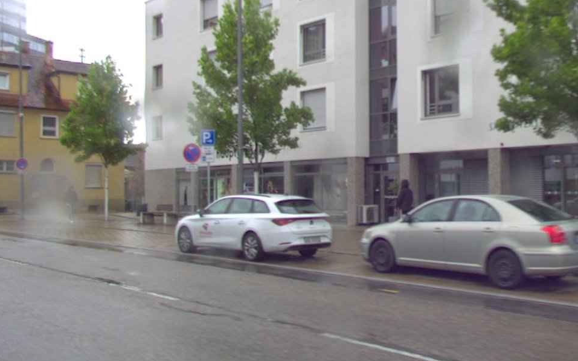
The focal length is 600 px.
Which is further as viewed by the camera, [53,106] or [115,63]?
[53,106]

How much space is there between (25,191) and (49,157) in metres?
2.64

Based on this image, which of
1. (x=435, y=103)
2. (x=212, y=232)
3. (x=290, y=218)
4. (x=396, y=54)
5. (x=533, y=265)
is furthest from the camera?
(x=396, y=54)

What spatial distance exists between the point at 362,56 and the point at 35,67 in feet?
98.6

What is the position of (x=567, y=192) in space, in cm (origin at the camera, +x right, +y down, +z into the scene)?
(930, 40, 1897)

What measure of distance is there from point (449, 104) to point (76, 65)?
118 feet

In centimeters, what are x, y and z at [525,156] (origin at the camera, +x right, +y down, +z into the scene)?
(822, -80, 1992)

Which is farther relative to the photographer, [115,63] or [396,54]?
[115,63]

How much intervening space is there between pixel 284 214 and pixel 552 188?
35.5 feet

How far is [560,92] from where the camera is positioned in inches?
534

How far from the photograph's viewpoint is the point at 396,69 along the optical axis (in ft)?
80.7

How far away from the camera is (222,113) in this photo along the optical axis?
22234mm

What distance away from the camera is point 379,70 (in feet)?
82.7

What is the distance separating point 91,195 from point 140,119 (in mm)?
14448

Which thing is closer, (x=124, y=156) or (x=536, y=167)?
(x=536, y=167)

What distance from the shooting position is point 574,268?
27.7 ft

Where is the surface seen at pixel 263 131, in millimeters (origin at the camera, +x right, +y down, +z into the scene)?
(-838, -1757, 22514)

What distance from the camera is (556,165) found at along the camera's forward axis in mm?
19227

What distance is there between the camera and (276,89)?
2426 centimetres

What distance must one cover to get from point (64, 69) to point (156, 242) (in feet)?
108

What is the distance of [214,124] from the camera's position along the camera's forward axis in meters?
22.2

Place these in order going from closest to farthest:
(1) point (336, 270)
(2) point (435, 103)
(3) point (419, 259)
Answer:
(3) point (419, 259)
(1) point (336, 270)
(2) point (435, 103)

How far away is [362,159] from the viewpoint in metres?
25.5
